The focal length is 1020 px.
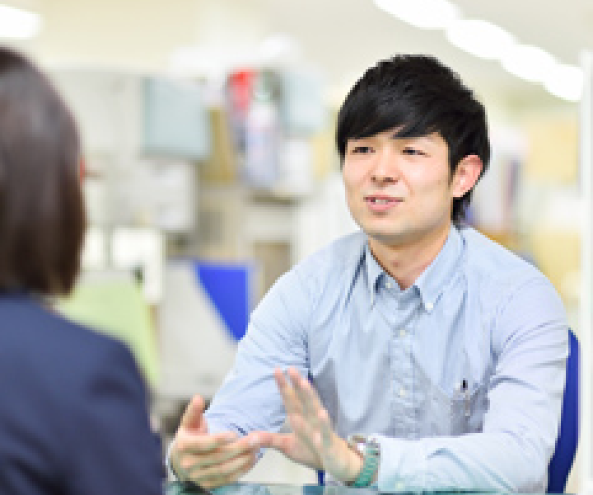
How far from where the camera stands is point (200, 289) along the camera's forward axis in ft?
11.5

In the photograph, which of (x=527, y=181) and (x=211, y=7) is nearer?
(x=527, y=181)

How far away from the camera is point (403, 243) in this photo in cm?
156

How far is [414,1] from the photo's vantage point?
7105 mm

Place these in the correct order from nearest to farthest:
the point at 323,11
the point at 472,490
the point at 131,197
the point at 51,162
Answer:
the point at 51,162
the point at 472,490
the point at 131,197
the point at 323,11

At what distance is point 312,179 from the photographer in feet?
13.5

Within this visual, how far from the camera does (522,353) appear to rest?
1.38 meters

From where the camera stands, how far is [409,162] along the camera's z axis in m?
1.50

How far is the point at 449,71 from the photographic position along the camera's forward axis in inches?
61.1

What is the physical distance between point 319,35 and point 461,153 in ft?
23.5

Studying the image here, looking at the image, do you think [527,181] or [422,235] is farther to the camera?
[527,181]

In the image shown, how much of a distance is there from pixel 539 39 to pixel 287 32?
211cm

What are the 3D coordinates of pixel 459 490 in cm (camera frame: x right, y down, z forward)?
(19, 29, 121)

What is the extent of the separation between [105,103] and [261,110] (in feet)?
2.03

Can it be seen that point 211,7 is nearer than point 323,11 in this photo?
Yes

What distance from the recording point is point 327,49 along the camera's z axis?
909 cm

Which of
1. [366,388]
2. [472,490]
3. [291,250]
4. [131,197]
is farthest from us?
[291,250]

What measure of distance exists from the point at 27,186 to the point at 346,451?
0.56 m

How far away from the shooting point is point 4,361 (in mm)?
756

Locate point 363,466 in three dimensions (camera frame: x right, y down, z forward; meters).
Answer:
(0.08, 0.25, 1.19)

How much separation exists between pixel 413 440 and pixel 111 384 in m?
0.60

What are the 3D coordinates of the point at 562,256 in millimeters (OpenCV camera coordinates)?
(1334, 47, 5125)

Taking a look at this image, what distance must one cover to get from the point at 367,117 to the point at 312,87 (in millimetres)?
2538
